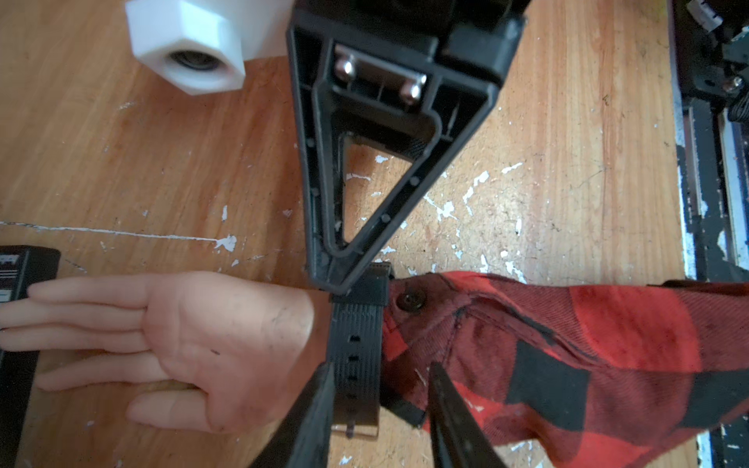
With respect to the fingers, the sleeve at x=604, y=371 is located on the right.
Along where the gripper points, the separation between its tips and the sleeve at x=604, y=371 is 0.010 m.
